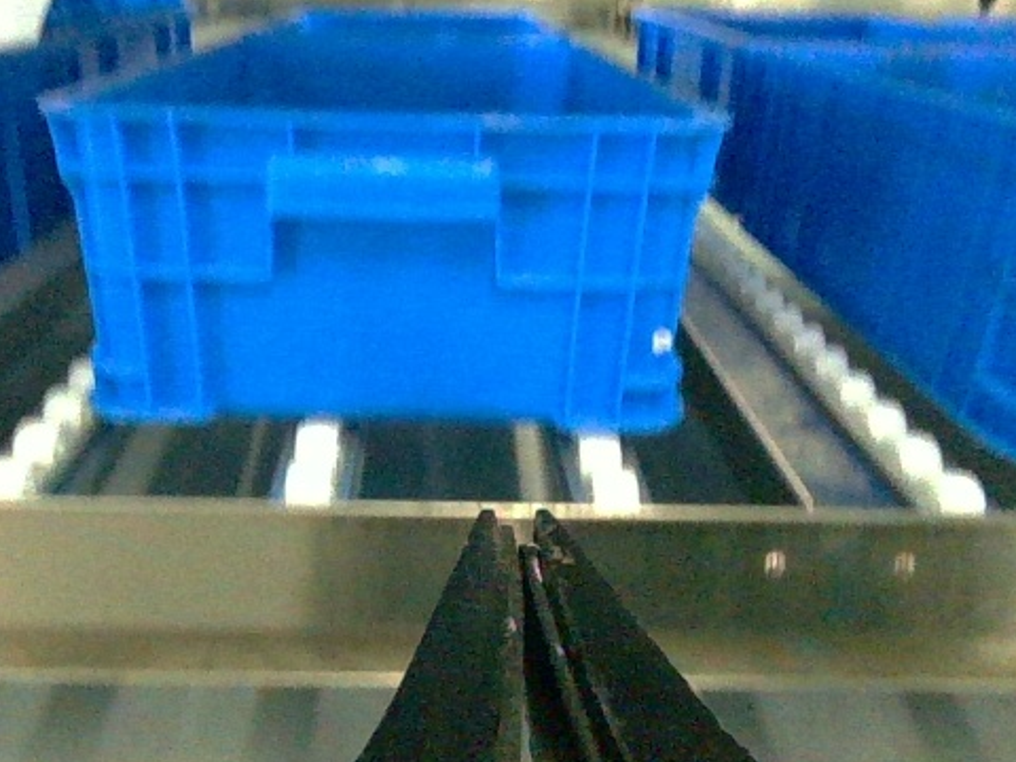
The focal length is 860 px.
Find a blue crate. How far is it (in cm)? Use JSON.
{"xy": [335, 219], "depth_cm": 39.8}
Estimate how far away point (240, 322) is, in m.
0.423
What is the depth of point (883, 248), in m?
0.543
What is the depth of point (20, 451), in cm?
43.3
